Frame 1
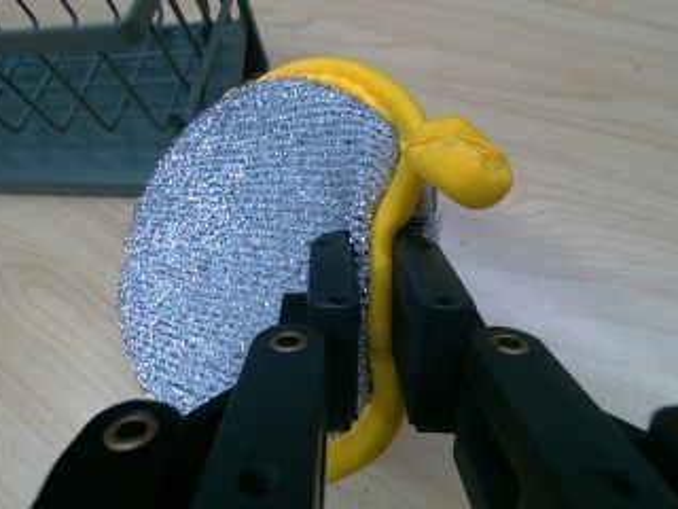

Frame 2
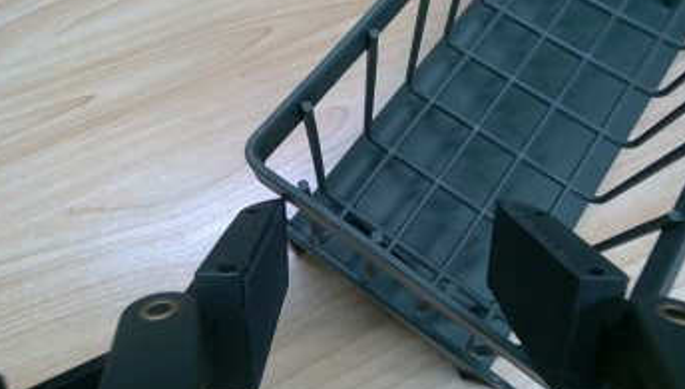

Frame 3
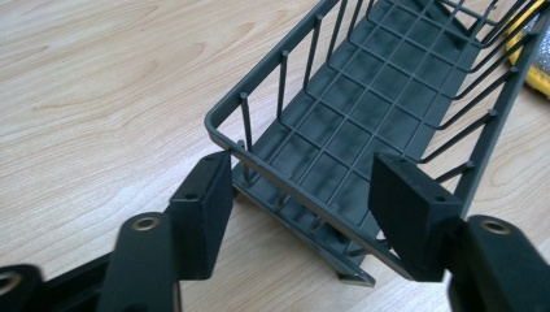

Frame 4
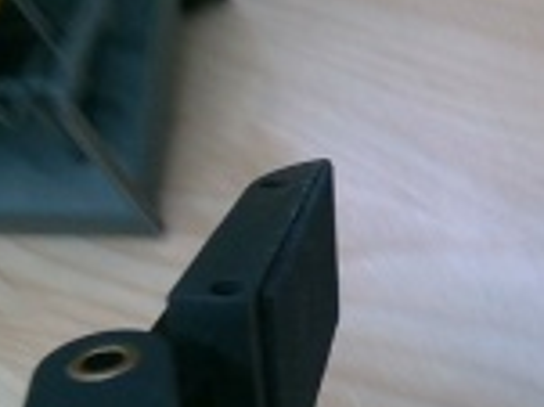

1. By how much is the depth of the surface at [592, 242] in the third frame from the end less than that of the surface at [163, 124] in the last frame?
4.6cm
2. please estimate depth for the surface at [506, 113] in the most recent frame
21.9cm
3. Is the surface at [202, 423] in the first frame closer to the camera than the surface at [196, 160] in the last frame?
yes
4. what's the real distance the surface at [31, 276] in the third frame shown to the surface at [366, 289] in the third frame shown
17.2cm
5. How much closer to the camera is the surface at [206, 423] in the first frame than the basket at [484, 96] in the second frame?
13.5cm
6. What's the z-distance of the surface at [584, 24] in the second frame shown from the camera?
21.8cm
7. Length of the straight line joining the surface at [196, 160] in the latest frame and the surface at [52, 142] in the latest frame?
3.8cm
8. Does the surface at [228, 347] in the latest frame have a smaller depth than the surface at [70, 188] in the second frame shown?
yes
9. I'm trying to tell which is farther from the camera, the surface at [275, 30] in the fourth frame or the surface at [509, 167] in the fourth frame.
the surface at [275, 30] in the fourth frame
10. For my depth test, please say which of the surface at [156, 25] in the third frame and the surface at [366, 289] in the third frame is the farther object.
the surface at [156, 25] in the third frame
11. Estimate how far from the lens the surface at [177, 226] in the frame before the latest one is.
6.9cm
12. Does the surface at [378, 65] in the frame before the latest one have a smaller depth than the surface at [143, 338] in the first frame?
no
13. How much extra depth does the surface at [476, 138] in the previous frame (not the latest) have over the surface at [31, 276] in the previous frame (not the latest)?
16.7cm
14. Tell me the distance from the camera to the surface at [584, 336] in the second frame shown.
7.0cm
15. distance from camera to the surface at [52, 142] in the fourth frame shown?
23.5cm
